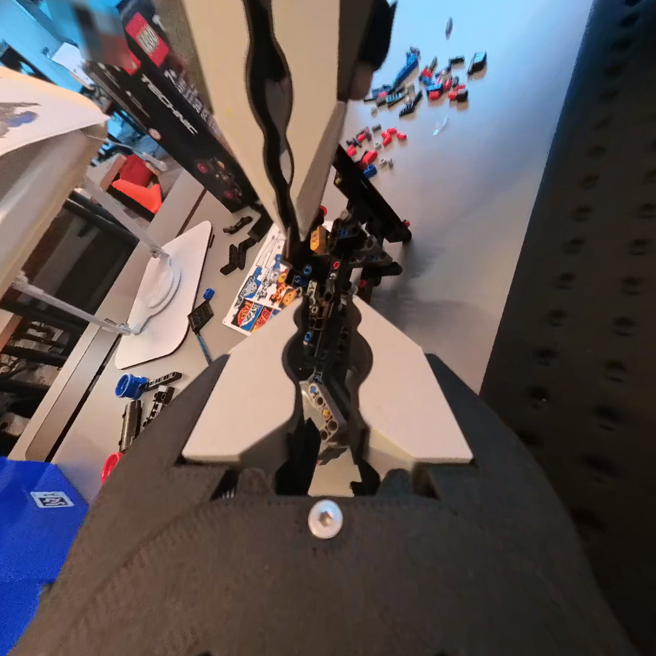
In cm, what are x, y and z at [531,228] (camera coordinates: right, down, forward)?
(12.4, -6.1, 16.8)

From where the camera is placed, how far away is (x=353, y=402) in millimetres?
76

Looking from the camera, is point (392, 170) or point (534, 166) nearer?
point (534, 166)

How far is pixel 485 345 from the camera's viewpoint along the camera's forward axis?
169 mm

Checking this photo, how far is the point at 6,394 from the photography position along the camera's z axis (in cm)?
158.2

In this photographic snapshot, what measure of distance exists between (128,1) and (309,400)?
14.77 inches

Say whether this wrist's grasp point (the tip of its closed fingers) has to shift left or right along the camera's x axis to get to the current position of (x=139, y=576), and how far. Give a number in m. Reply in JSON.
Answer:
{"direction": "left", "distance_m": 0.029}

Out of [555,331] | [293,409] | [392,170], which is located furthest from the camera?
[392,170]

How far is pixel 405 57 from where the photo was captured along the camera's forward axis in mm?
336

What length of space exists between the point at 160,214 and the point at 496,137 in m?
0.612

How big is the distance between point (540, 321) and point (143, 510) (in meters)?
0.175

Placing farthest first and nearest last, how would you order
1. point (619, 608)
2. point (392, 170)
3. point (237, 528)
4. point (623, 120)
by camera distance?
point (392, 170)
point (623, 120)
point (619, 608)
point (237, 528)

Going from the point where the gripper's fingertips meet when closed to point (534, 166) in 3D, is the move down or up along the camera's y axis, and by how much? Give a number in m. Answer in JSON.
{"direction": "up", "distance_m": 0.101}

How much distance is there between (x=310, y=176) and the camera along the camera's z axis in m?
0.129

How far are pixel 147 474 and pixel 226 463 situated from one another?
1.6 cm

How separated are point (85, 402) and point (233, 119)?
19.05 inches

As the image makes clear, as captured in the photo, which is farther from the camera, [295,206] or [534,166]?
[534,166]

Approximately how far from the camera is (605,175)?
152 millimetres

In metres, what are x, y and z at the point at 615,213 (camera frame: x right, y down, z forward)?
(0.149, -0.060, 0.142)

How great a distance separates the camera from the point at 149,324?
0.401 meters

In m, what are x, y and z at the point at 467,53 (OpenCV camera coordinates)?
(0.143, -0.280, 0.281)

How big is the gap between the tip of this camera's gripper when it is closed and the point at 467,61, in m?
0.315

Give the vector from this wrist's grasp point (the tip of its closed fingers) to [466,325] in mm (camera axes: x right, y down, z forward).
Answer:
(90, 14, 27)

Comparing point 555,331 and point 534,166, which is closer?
point 555,331

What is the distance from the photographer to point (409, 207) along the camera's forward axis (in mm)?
242

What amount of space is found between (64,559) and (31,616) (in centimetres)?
8.8

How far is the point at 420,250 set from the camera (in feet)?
0.719
